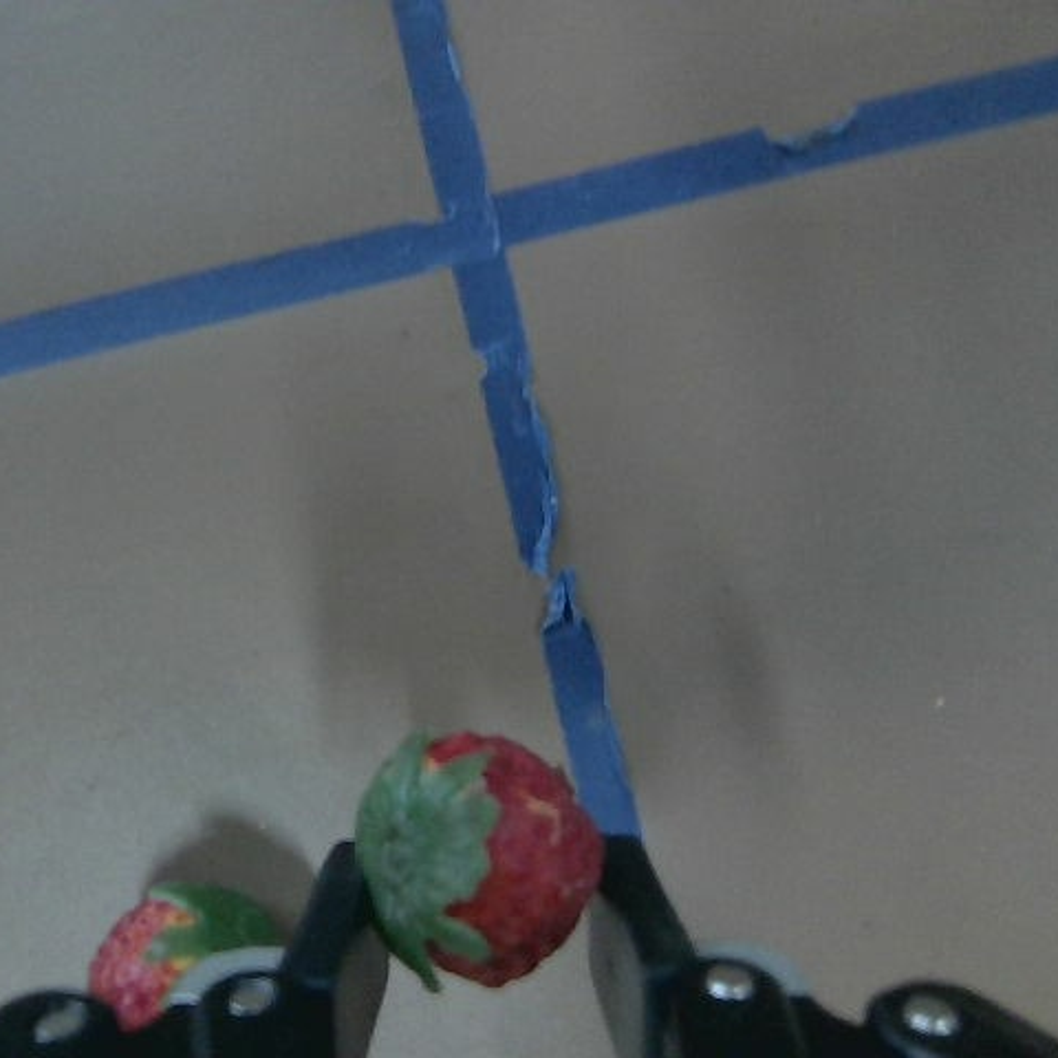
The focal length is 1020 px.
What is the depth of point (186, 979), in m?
0.151
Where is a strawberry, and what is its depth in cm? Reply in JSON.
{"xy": [479, 849], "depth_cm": 11.9}
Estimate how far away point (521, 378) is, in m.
0.184
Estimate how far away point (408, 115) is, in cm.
18.3
